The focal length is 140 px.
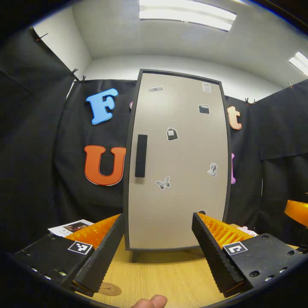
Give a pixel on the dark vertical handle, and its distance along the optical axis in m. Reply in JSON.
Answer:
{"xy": [141, 156], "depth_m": 0.426}

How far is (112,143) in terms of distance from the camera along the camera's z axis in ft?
2.922

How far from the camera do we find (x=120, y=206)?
790 millimetres

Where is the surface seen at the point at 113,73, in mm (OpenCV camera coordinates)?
(-523, -1135, 1379)

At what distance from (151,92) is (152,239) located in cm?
61.8

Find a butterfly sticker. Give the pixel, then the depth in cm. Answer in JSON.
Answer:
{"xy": [161, 183], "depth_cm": 42.7}

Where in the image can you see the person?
(149, 302)

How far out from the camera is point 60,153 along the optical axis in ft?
2.585

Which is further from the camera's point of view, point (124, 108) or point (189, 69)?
point (189, 69)

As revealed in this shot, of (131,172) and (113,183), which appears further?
(113,183)

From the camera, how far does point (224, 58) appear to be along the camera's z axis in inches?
50.57

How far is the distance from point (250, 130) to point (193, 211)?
111.5 cm

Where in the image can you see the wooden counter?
(164, 278)

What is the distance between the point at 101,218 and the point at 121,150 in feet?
1.777

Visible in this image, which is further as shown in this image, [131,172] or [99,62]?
[99,62]

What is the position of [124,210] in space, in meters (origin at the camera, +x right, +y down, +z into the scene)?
(-0.098, 0.207, 0.405)

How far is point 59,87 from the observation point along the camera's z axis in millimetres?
739

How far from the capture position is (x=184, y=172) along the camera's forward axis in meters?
0.438

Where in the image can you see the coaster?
[110,289]

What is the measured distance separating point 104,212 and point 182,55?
2263mm

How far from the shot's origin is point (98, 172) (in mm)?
825

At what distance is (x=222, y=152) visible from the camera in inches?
18.01
